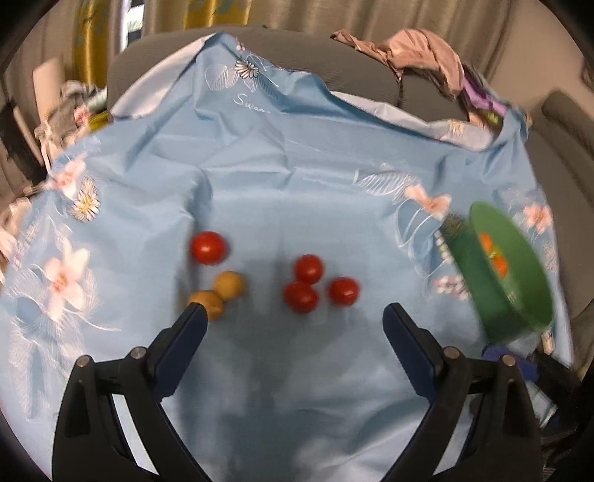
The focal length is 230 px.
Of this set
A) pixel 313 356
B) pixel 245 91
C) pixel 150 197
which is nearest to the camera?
pixel 313 356

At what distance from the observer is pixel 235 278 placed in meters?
0.177

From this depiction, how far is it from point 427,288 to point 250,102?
1.561 ft

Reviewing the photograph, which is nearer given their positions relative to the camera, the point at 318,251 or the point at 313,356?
the point at 313,356

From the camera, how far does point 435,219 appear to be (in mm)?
249

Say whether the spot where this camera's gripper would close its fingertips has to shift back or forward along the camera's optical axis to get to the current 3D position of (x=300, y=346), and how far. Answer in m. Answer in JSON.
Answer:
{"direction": "forward", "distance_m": 0.040}

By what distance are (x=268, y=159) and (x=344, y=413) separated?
27.5 centimetres

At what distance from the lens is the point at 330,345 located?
17.6 centimetres

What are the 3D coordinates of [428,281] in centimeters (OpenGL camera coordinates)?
(14.6, -4.4, -22.3)

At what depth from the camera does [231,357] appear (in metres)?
0.154

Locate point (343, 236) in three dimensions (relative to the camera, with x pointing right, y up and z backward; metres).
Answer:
(0.052, 0.007, -0.252)

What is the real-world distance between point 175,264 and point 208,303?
41 mm

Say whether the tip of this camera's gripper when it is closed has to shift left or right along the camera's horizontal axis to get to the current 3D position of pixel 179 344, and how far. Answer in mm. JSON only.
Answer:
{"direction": "left", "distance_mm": 48}

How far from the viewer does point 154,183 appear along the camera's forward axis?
0.216 m

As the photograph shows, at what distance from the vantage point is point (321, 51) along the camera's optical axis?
394mm

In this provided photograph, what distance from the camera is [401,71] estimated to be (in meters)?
0.436

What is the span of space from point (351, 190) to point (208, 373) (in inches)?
10.08

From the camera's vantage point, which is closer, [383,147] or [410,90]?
[383,147]

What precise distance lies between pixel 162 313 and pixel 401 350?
15.6cm

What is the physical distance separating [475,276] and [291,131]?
0.365m

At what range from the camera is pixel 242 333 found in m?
0.169

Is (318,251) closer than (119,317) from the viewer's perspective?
No

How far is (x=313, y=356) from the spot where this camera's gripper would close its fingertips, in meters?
0.069

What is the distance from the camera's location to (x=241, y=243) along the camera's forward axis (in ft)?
0.723

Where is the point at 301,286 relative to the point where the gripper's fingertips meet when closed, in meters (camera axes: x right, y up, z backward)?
(0.003, -0.001, -0.053)

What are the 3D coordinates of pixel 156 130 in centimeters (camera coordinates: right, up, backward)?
(-24.6, 19.4, -30.3)

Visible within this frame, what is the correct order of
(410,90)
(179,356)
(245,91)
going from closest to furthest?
(179,356) → (245,91) → (410,90)
